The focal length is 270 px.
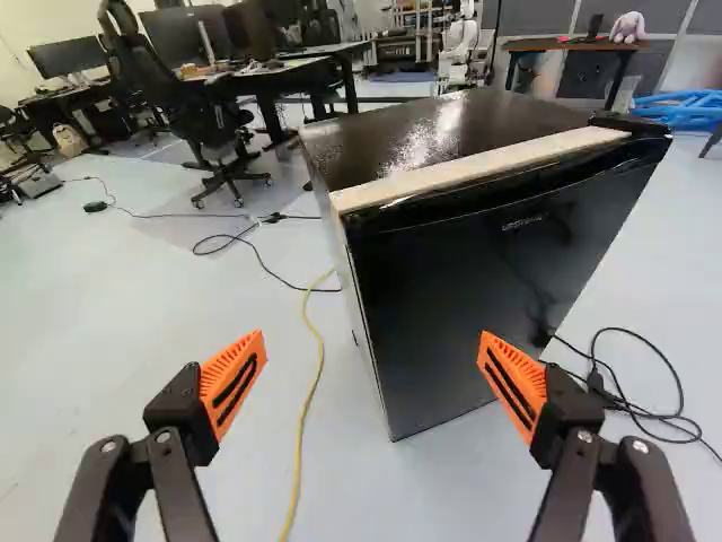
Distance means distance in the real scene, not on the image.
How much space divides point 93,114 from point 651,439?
6444 millimetres

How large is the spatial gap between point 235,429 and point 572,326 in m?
1.32

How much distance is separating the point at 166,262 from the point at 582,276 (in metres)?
2.05

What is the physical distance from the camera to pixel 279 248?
1.64 m

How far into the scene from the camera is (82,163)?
3.64 meters

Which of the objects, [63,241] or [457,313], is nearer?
[457,313]

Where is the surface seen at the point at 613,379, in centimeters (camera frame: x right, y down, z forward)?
(83.1, 33.6, 91.0)

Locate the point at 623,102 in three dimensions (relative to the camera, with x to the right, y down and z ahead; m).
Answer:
(2.274, -1.624, 2.344)

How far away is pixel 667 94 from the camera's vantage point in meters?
2.30

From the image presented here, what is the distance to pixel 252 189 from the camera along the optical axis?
2.34m

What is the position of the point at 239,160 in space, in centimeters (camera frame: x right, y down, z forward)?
(-128.3, -117.9, 261.1)

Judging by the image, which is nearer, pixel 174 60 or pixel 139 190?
pixel 174 60

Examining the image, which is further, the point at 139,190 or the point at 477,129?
the point at 139,190

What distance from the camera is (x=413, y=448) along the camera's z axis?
81.4 cm

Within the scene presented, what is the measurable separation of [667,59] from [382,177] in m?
3.67

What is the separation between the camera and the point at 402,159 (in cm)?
38.6

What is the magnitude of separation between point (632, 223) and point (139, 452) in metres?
2.13

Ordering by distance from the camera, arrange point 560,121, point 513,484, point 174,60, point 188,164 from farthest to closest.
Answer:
point 188,164, point 174,60, point 513,484, point 560,121

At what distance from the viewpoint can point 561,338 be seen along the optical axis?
104.2 centimetres

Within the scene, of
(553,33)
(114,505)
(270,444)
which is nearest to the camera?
(114,505)

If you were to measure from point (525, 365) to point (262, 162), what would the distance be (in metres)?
3.16

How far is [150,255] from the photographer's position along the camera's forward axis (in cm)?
174.9

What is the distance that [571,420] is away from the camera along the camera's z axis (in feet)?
0.35
